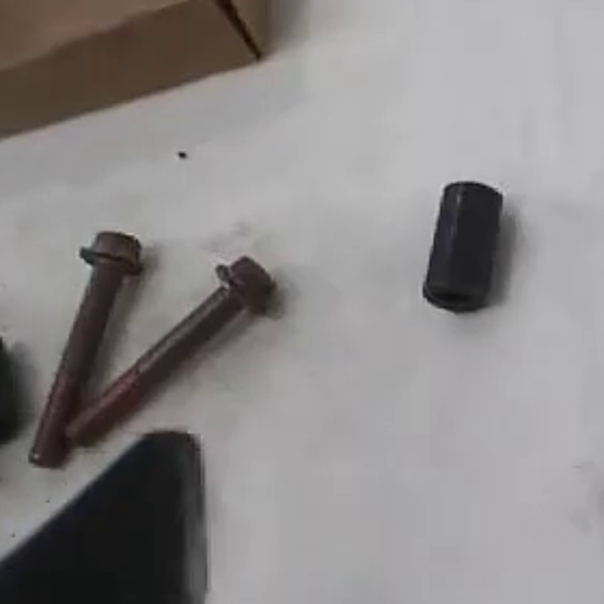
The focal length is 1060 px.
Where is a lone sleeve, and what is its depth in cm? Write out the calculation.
Location: (467, 246)
Endpoints: (454, 312), (480, 183)
Span in the image = sqrt((480 - 454)**2 + (312 - 183)**2) = 132 px
Real span ~ 3.6 cm
Depth = focal length * real span / span in the image = 1060 * 3.6 / 132 = 28.9 cm
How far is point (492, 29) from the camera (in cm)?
34.2
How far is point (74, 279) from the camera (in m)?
0.351
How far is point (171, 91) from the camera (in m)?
0.382
